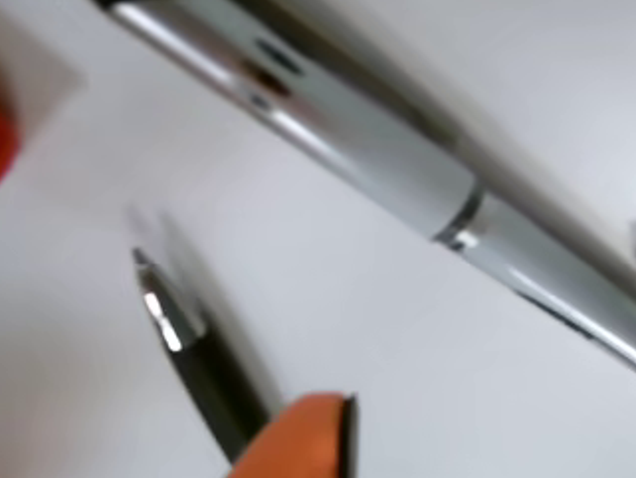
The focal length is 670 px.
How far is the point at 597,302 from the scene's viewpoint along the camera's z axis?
10.0 cm

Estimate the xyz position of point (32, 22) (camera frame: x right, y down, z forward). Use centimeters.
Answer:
(-3.9, -3.0, 10.1)

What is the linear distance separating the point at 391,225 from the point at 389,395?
46 millimetres

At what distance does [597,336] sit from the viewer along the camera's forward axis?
103 mm

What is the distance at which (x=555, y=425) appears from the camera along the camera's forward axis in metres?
0.135

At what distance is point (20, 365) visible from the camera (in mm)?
157

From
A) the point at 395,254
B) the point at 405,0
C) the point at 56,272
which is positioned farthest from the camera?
the point at 56,272

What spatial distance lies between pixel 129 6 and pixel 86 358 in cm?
8.8

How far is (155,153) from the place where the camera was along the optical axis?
111 mm

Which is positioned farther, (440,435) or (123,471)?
(123,471)

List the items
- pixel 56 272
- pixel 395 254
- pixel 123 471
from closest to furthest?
pixel 395 254 → pixel 56 272 → pixel 123 471

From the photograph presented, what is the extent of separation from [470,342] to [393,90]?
54mm

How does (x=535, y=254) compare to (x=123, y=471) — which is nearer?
(x=535, y=254)

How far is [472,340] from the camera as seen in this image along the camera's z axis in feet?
0.406

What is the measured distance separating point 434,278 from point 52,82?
66 millimetres

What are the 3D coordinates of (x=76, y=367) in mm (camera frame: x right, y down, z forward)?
(-50, 27, 153)

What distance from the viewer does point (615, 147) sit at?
9.2cm

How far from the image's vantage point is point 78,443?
174mm

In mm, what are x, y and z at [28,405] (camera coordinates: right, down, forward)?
(-64, 38, 166)

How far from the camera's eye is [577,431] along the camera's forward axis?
13.6 centimetres

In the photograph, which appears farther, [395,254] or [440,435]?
[440,435]

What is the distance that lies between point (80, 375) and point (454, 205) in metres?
0.099

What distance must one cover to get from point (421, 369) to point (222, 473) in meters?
0.066
